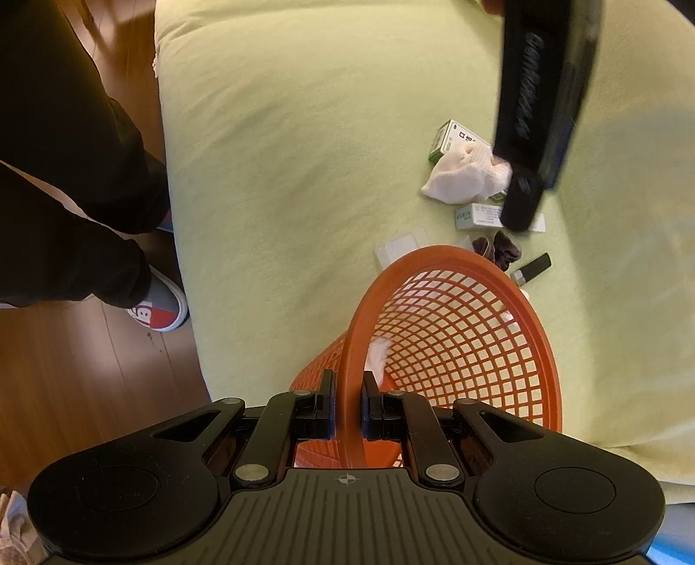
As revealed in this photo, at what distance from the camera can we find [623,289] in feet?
1.145

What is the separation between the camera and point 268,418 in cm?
7.7

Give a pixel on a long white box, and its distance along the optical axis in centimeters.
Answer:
(478, 215), 33.8 centimeters

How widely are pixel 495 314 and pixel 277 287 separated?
214 mm

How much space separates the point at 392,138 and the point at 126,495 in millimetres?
396

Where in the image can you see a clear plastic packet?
[402, 246]

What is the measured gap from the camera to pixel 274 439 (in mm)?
68

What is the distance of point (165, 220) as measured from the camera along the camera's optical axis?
60.7cm

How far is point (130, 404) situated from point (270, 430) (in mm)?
789

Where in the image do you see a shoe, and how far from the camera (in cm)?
[157,304], 58.8 cm

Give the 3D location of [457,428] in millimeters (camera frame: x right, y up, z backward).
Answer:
(32, -36, -83)

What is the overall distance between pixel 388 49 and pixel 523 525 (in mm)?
501

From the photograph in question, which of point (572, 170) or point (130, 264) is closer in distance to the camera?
point (572, 170)

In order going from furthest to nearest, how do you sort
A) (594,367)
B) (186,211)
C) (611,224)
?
(594,367)
(611,224)
(186,211)

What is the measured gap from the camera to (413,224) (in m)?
0.358

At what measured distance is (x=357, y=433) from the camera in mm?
110

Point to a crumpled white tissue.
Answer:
(377, 351)

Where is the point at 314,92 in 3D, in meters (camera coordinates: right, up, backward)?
(-0.037, 0.247, -0.328)

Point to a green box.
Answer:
(452, 139)

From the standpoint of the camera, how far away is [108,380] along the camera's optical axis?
62.2cm

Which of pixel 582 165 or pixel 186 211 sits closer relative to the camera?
pixel 186 211

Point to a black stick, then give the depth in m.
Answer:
(534, 266), 0.398 m

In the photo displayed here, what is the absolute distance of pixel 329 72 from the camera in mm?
332
